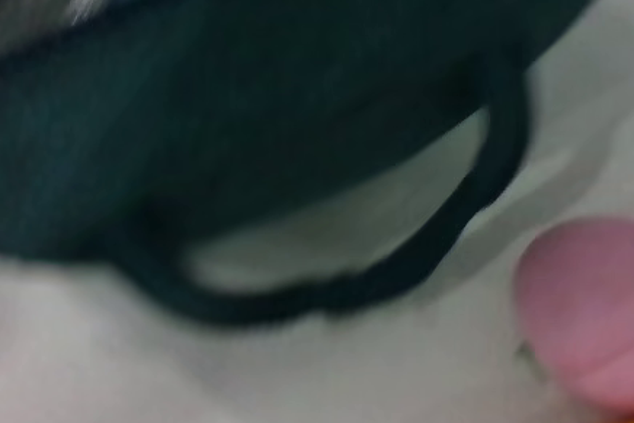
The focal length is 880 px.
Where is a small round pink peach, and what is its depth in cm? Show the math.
Location: (612, 291)
Endpoints: (613, 218), (613, 410)
Apparent span = 410 - 218 = 192 px
Physical span ≈ 6.6 cm
Depth = focal length * physical span / apparent span = 880 * 6.6 / 192 = 30.2 cm
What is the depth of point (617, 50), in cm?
37.4
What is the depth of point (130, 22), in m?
0.217
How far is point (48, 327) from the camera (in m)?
0.369
